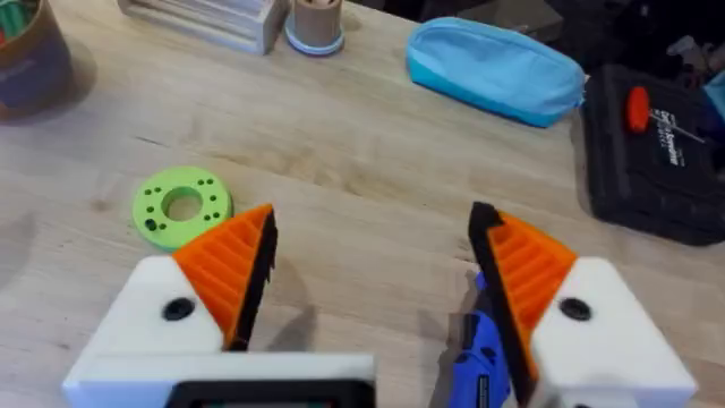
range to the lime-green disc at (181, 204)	41.9 centimeters
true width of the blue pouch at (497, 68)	10.4 centimeters
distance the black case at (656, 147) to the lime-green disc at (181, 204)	56.2 centimeters
